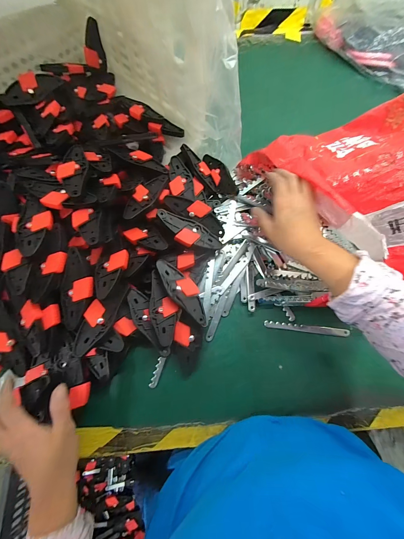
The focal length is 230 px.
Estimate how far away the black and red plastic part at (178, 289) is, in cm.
38.9
